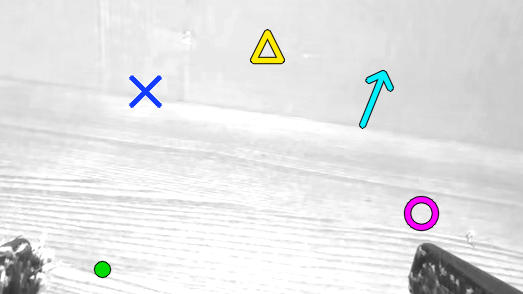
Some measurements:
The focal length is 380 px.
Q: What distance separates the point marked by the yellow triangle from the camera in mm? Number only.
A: 589
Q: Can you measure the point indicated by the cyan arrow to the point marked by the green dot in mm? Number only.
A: 482
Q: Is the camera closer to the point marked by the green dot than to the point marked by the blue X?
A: Yes.
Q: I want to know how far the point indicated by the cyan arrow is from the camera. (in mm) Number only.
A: 596
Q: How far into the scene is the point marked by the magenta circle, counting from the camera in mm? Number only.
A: 443
